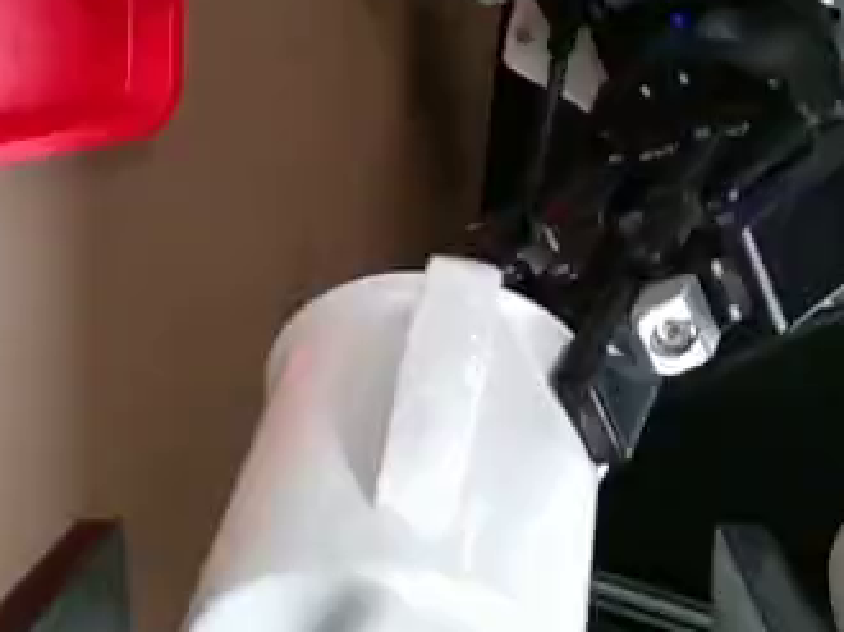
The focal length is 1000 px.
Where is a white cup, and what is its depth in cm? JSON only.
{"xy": [392, 605], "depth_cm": 20.6}
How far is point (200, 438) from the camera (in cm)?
88.5
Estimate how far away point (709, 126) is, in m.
0.309
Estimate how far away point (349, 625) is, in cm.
21.0
